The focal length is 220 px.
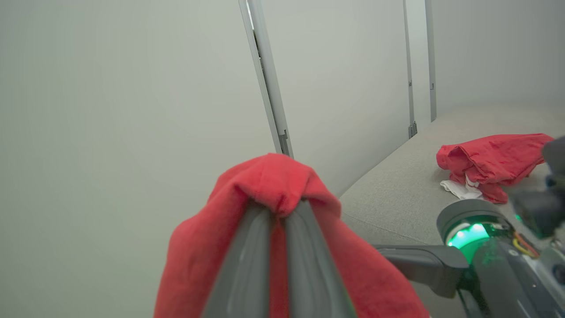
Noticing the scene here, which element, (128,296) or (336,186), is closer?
(128,296)

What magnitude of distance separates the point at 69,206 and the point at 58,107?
7.75 inches

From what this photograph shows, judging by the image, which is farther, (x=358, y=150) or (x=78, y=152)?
(x=358, y=150)

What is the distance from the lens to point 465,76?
3.751 feet

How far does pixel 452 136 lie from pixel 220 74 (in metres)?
0.76

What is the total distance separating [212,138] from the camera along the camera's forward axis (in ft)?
1.97

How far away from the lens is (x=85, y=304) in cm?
44.0

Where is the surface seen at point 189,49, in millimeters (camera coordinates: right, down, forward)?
(-237, -259, 537)

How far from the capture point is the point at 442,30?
3.762 ft

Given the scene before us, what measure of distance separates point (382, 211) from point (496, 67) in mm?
1148

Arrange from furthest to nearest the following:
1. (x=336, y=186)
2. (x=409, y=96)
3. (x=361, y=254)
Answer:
1. (x=409, y=96)
2. (x=336, y=186)
3. (x=361, y=254)

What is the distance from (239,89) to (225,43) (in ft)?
0.42

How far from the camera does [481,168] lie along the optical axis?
380 millimetres

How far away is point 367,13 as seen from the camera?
99.2cm

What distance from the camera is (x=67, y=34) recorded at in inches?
15.33

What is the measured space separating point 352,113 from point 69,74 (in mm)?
957

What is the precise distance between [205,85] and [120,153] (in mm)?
260

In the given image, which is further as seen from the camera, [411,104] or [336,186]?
[411,104]

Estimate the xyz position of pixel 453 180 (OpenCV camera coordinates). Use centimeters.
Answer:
(37.2, 6.3, 45.8)

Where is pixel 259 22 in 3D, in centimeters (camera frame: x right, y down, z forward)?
(-7.1, -39.5, 65.1)

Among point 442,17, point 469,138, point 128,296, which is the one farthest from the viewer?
point 442,17

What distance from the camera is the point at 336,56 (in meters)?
0.89

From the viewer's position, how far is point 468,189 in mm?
418
